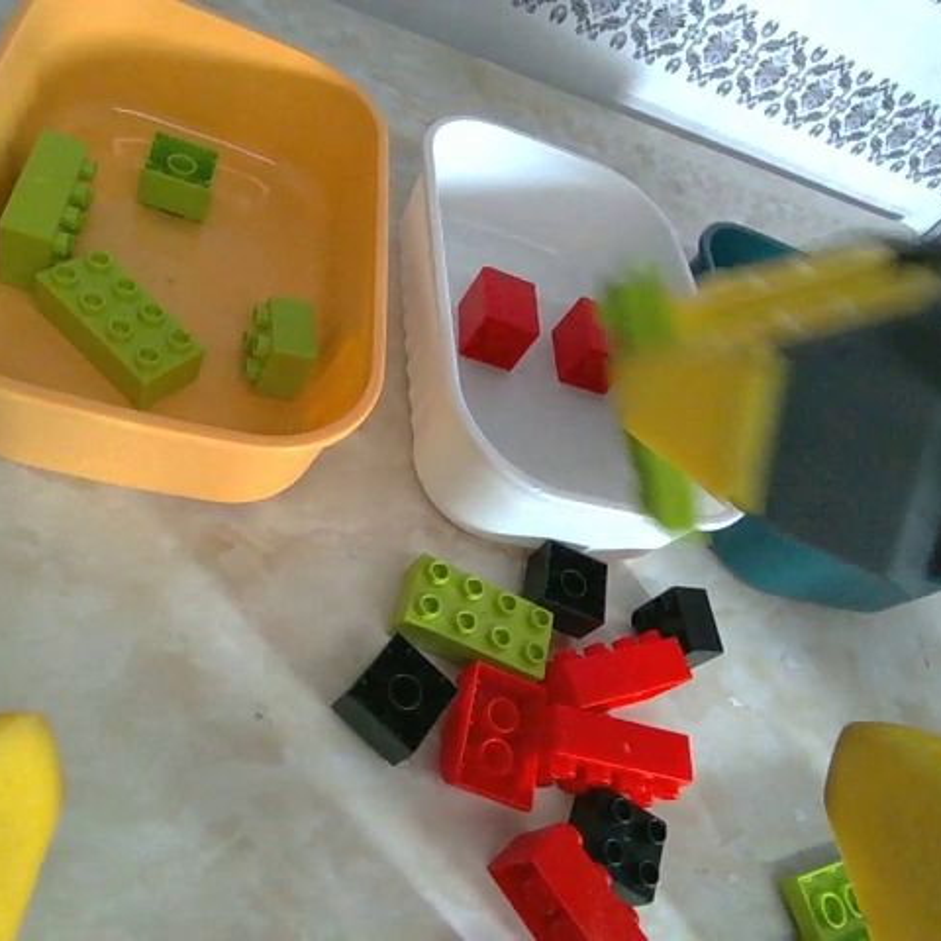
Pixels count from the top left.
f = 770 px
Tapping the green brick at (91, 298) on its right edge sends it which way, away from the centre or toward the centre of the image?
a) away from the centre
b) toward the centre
a)
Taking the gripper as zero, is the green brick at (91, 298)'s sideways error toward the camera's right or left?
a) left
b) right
a)
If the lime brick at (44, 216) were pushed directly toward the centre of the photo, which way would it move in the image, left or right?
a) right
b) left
a)
